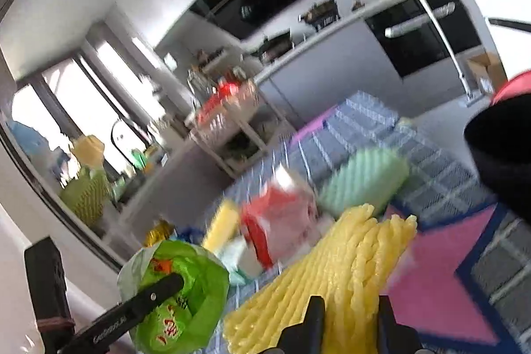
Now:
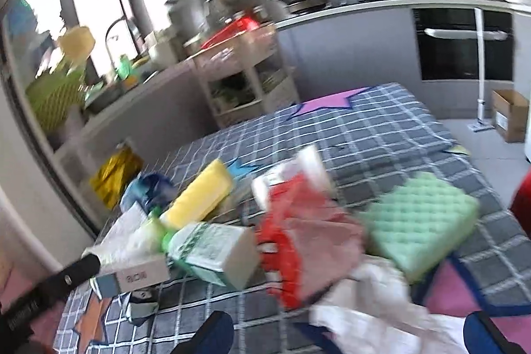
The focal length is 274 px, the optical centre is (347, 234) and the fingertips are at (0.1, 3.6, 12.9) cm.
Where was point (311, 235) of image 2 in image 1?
[277, 219]
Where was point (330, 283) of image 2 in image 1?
[291, 243]
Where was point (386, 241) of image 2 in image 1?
[332, 205]
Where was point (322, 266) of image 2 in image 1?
[284, 234]
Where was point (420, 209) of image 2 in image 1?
[355, 174]
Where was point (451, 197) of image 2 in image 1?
[378, 157]
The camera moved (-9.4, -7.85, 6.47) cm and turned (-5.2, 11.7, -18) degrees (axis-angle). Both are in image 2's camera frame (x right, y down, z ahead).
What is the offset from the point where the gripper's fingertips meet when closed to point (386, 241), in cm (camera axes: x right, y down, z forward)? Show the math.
Match in image 1: (332, 205)
Lens distortion: small
With the camera's turn undone = (332, 205) rotated by (5.2, -11.7, 18) degrees = (289, 166)
Disparity in x = 289 - 386 = -97 px
Pixels from centre = 289 - 347 = -58 px
Depth = (focal length * move right - pixels from centre * move ahead) / disparity = (274 * (-9.4) - (-58) * 6.47) / (-97) = (-2575.6 - (-375.26)) / (-97) = -2200.34 / (-97) = 22.7 cm
Right of the camera = (x - centre x) * depth / focal length = (386 - 347) * 22.7 / 274 = 3.2 cm
Down from the camera = (y - centre y) * depth / focal length = (241 - 234) * 22.7 / 274 = 0.6 cm
From the fingertips = (right, down, depth) - fingertips = (3.2, 0.6, 22.7) - (0.1, 3.6, 12.9) = (3.1, -3.0, 9.8) cm
Between the fingers? no
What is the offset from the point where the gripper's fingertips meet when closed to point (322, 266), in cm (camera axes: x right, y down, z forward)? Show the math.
Match in image 1: (284, 234)
Lens distortion: small
With the camera's turn undone = (284, 234) rotated by (5.2, -11.7, 18) degrees = (229, 178)
Disparity in x = 229 - 322 = -93 px
Pixels from centre = 229 - 347 = -118 px
Depth = (focal length * move right - pixels from centre * move ahead) / disparity = (274 * (-9.4) - (-118) * 6.47) / (-93) = (-2575.6 - (-763.46)) / (-93) = -1812.14 / (-93) = 19.5 cm
Right of the camera = (x - centre x) * depth / focal length = (322 - 347) * 19.5 / 274 = -1.8 cm
Down from the camera = (y - centre y) * depth / focal length = (266 - 234) * 19.5 / 274 = 2.3 cm
From the fingertips = (right, down, depth) - fingertips = (-1.8, 2.3, 19.5) - (0.1, 3.6, 12.9) = (-1.9, -1.3, 6.6) cm
Between the fingers? no
